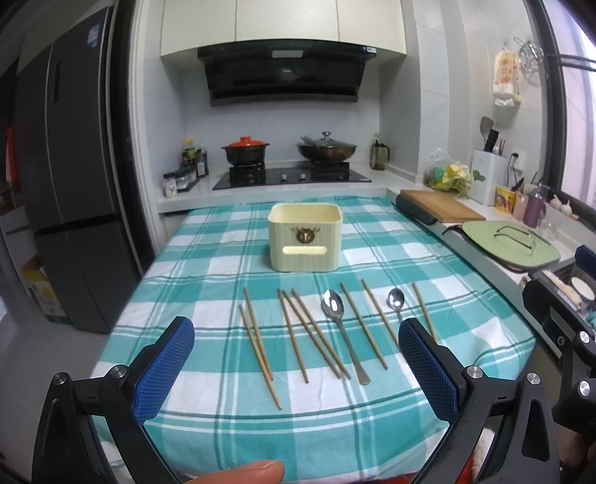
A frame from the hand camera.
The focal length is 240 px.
1. The small spoon seen at (396,302) nearer to the lens than the wok seen at (326,150)?
1) Yes 2) No
1)
2. Compute the depth of the wooden board seen at (439,205) in camera coordinates.
1) 29 in 2) 17 in
1)
3. What is the depth value of the red-lidded pot seen at (244,150)?
1) 31 in 2) 43 in
2)
4. Does the stove seen at (292,175) lie beyond 100 in of the camera?
1) No 2) Yes
1)
